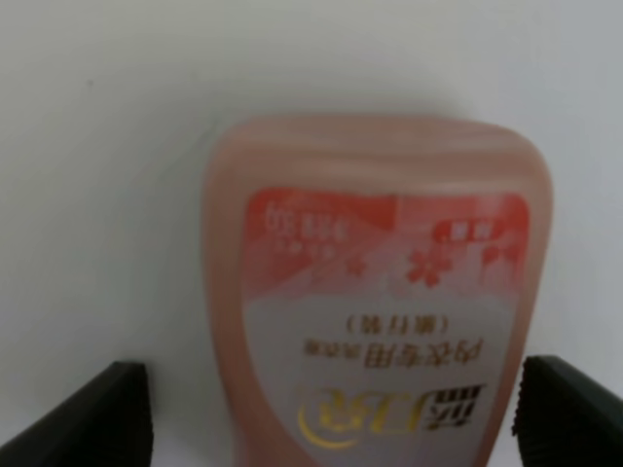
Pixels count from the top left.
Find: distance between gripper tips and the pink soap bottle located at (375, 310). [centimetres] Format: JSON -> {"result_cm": 4}
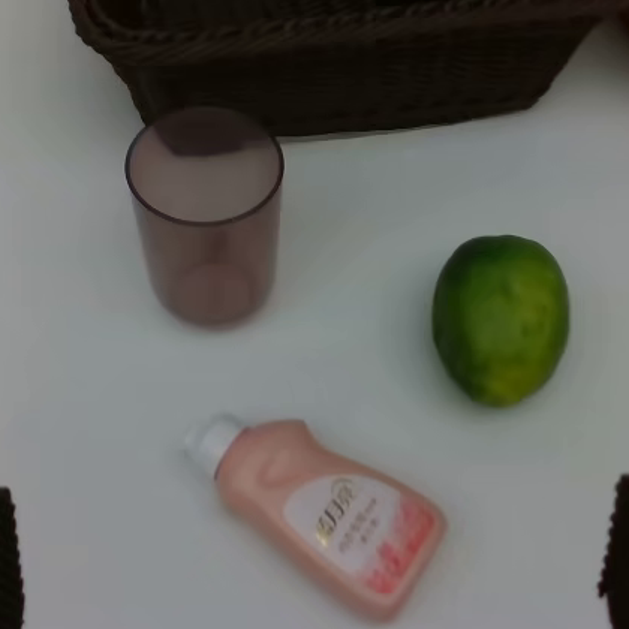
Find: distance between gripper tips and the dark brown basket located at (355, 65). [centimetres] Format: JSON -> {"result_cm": 38}
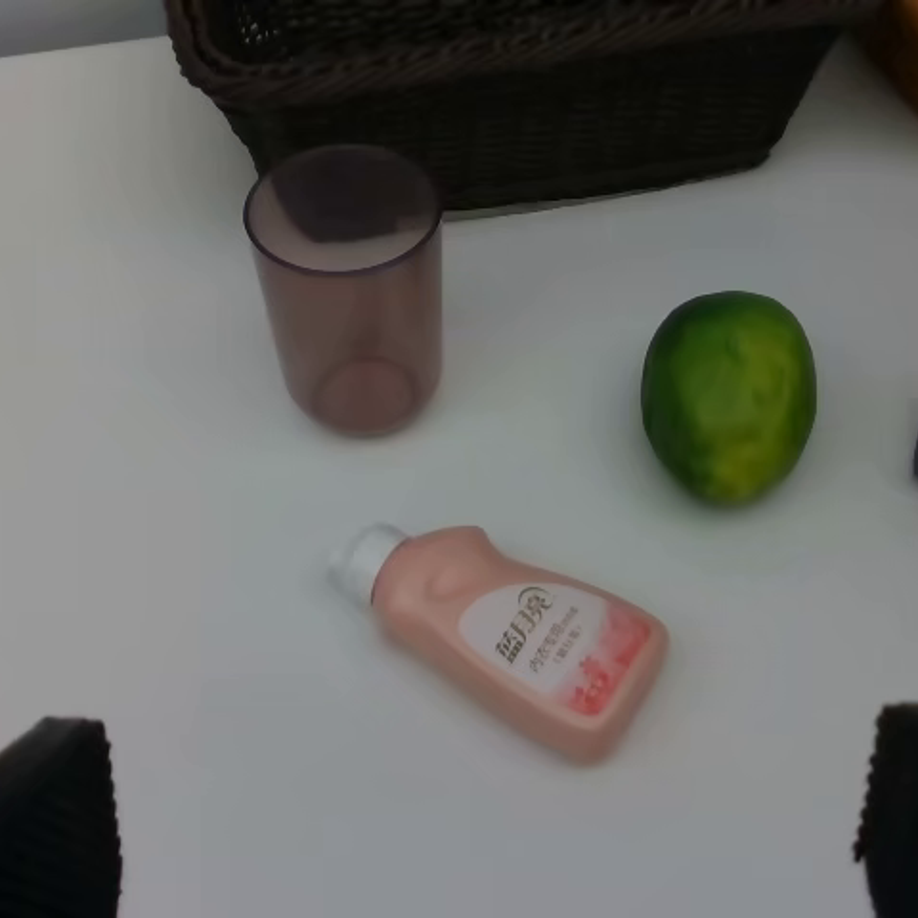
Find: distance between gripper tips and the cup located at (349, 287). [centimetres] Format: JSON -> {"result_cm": 28}
